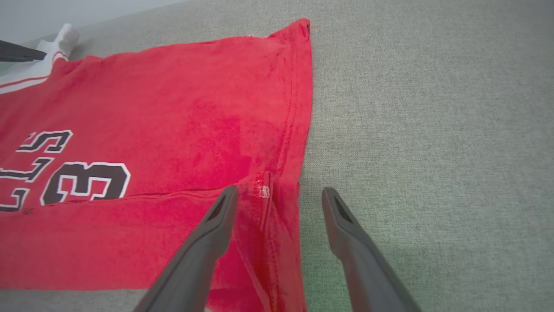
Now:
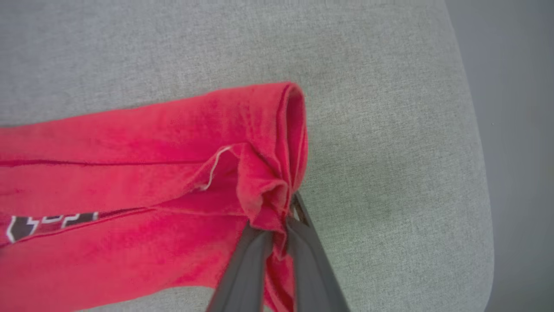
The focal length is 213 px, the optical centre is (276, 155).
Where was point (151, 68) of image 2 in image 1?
[349, 96]
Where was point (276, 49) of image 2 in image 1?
[466, 96]
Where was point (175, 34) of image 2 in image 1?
[371, 73]
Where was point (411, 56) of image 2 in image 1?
out of view
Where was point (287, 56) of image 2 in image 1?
[478, 103]
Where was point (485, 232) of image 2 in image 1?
out of view
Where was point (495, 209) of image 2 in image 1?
out of view
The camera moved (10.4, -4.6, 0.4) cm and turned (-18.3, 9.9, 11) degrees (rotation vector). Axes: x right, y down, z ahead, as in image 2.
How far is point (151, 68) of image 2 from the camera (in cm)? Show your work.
In image 1: (349, 96)
Lens distortion: small
With the camera's turn undone = (349, 96) rotated by (18.3, -9.9, -11) degrees = (297, 6)
Shift in x = 297 - 151 = 146 px
Pixels from centre = 297 - 276 = 21 px
Depth = (focal length * move right - pixels from centre * move ahead) / shift = (213 * 10.4 - 21 * 0.4) / 146 = (2215.2 - 8.4) / 146 = 2206.8 / 146 = 15.1 cm
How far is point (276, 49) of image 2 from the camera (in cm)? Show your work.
In image 1: (466, 96)
Lens distortion: too large to triangulate
Estimated depth ≈ 15.2 cm
